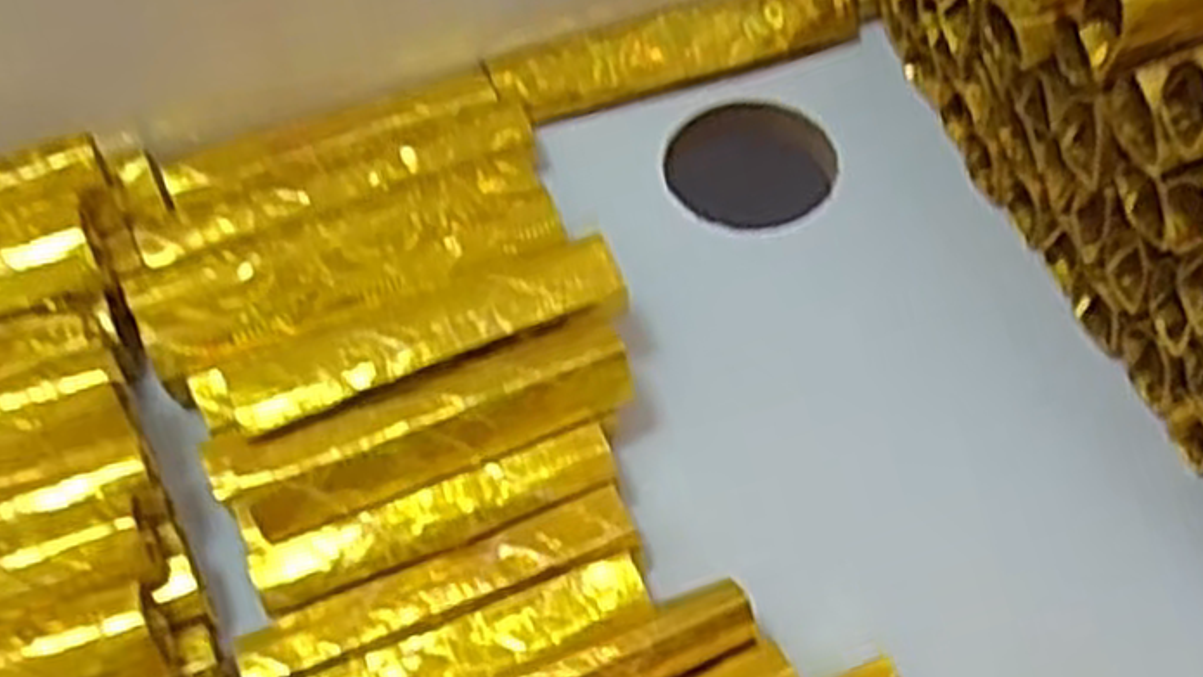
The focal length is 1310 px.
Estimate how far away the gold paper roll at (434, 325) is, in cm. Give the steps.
Edge pixels: (204, 415), (614, 262)
Physical size ≈ 12.6 cm
Size in pixels = √((614 - 204)² + (415 - 262)²) = 438 px
Distance from the camera = focal length × physical size / size in pixels = 1310 × 12.6 / 438 = 37.7 cm
